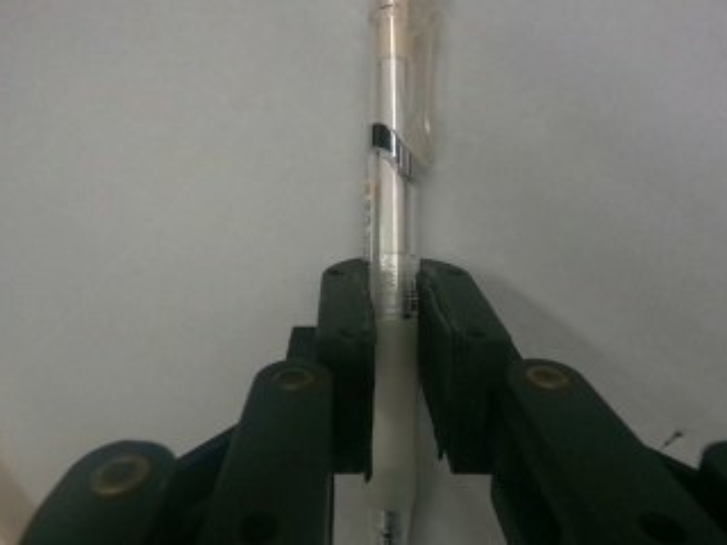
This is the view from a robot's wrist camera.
| est. distance pixel (428, 337) to pixel (469, 464) (centimeters) | 2 |
| distance camera to pixel (160, 46) (centimeters) | 13 |
| range to pixel (719, 119) (centimeters) | 11 |
| closer one (pixel (155, 139), pixel (469, 464)) | pixel (469, 464) |
